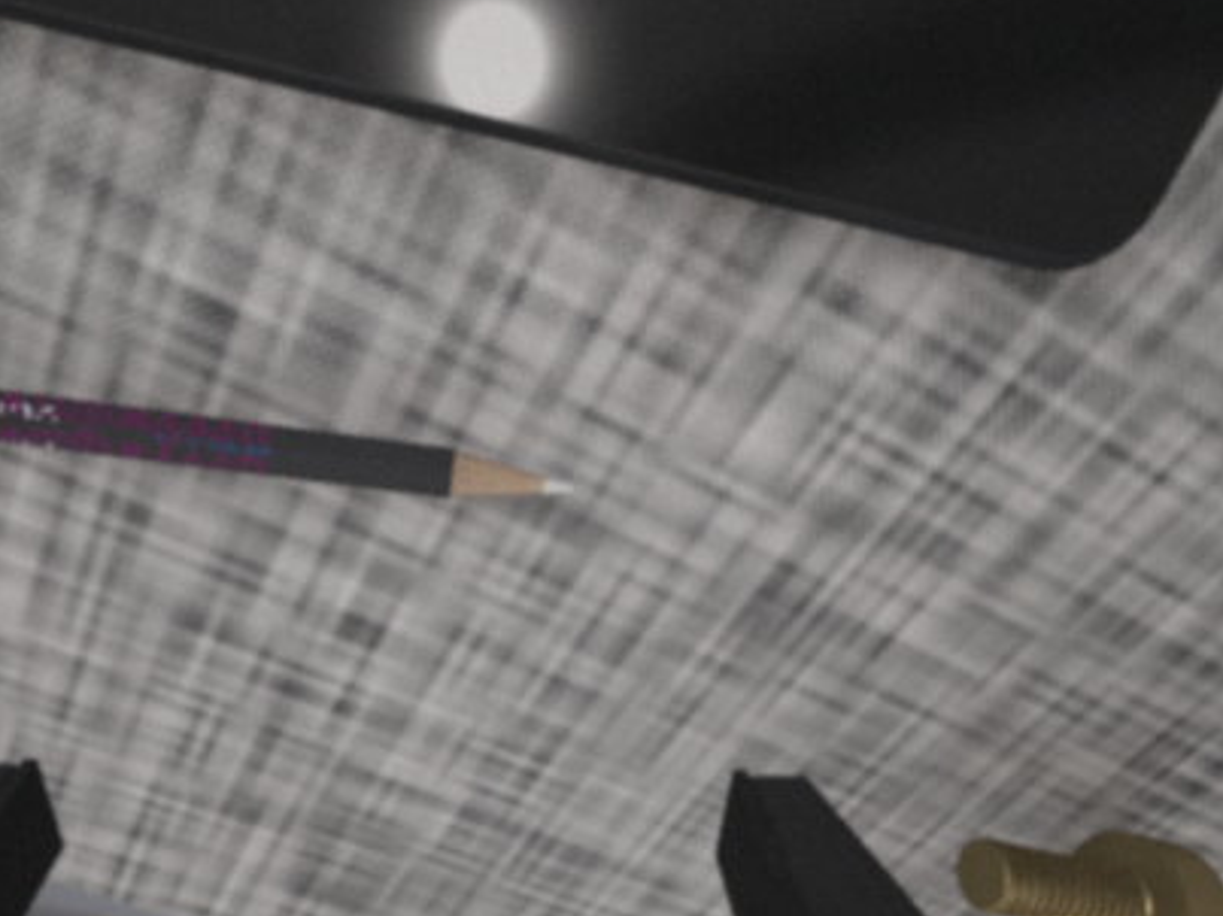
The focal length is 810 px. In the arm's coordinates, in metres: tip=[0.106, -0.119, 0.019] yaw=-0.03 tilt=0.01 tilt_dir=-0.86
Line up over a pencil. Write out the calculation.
Pencil: at (113, 429)
Where the gripper would land: (410, 657)
Gap right in the picture ≈ -0.034 m
Gap up in the picture ≈ 0.039 m
Picture right, in the arm's axes = (cos(yaw), sin(yaw)) = (cos(-0.03), sin(-0.03)) = (1.000, -0.030)
Picture up, in the arm's axes = (-sin(yaw), cos(yaw)) = (0.030, 1.000)
Move = gap right * picture right + gap up * picture up = -0.034 * (1.000, -0.030) + 0.039 * (0.030, 1.000) = (-0.033, 0.040) m
New position = tip + move = (0.106, -0.119) + (-0.033, 0.040) = (0.073, -0.079) m
Distance to move = sqrt((-0.033)^2 + 0.040^2) = 0.052 m
Lined up before moving (within 0.02 m)? 0.052 >= 0.02, so no
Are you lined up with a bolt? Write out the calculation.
Bolt: at (1115, 896)
Where the gripper would land: (410, 657)
Gap right in the picture ≈ 0.113 m
Gap up in the picture ≈ -0.034 m
Picture right, in the arm's axes = (cos(yaw), sin(yaw)) = (cos(-0.03), sin(-0.03)) = (1.000, -0.030)
Picture up, in the arm's axes = (-sin(yaw), cos(yaw)) = (0.030, 1.000)
Move = gap right * picture right + gap up * picture up = 0.113 * (1.000, -0.030) + (-0.034) * (0.030, 1.000) = (0.112, -0.037) m
New position = tip + move = (0.106, -0.119) + (0.112, -0.037) = (0.218, -0.156) m
Distance to move = sqrt(0.112^2 + (-0.037)^2) = 0.118 m
Lined up (within 0.02 m)? 0.118 >= 0.02, so no
